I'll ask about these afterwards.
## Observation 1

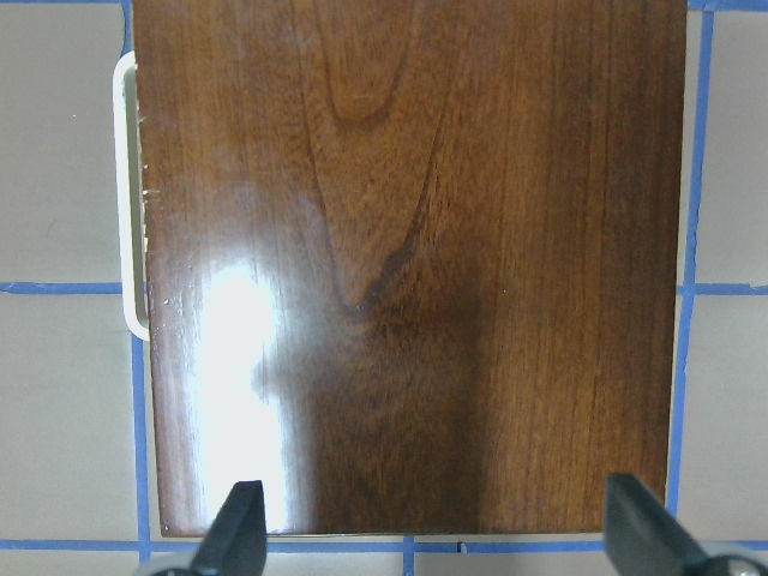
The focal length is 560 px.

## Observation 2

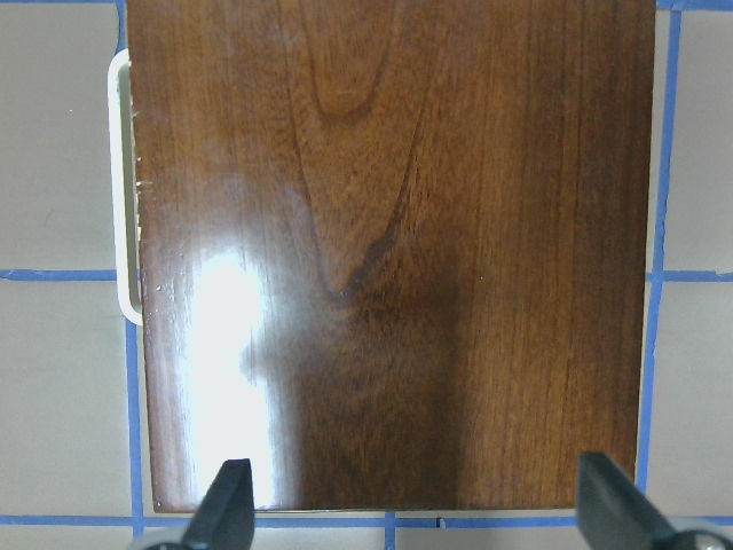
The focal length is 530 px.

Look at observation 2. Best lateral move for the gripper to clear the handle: right.
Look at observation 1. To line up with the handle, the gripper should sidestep left.
